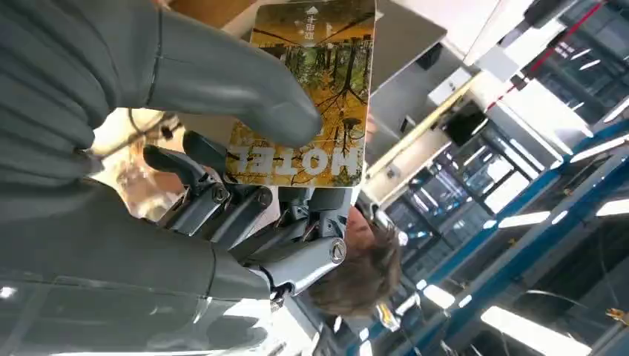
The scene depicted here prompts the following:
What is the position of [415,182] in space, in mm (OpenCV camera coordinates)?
(1734, 40, 5527)

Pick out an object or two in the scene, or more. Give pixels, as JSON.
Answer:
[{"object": "card", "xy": [318, 82]}]

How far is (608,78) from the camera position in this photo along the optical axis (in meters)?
4.47

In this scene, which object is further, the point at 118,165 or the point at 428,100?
the point at 428,100

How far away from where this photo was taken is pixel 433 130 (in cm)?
300.2

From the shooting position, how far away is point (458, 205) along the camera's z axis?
5319 mm

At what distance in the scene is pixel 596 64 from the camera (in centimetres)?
453.0

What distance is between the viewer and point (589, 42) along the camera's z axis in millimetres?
4554

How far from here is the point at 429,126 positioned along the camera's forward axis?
296.1 centimetres

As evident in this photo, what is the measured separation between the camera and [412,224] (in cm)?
551.5

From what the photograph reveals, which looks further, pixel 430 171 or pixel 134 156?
pixel 430 171

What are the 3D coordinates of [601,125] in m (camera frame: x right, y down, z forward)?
(3.990, -0.765, 4.430)

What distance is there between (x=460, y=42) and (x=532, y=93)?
5.49 meters

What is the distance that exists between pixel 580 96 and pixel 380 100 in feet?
12.38

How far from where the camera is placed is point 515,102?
5077mm

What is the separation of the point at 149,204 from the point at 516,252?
12.768 ft

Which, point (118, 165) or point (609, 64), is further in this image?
point (609, 64)

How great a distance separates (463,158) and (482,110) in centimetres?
259.3
